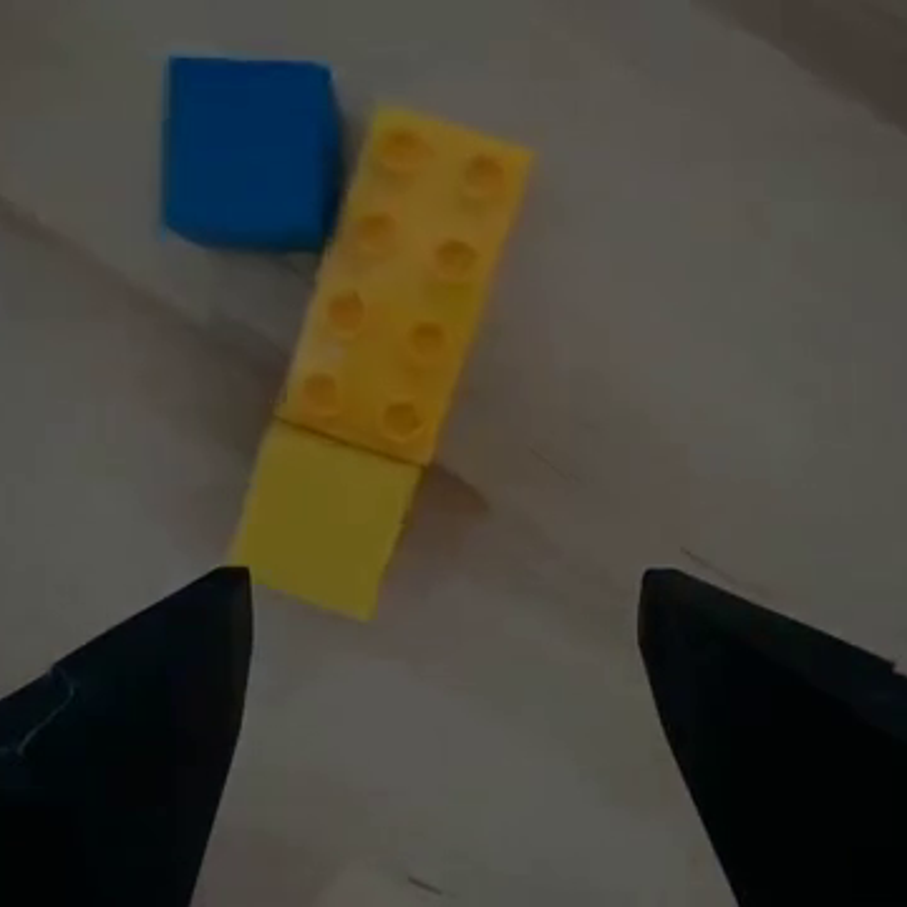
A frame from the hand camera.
farther from the fingertips — the small yellow cube at (328,515) or the blue cube at (248,187)?
blue cube
Determine if the long yellow brick at (406,285) sits right or left of the blue cube at (248,187) in the picture.
right
Using the small yellow cube at (328,515) as the origin, is the long yellow brick at (406,285) up or down along the image's vertical axis?
up
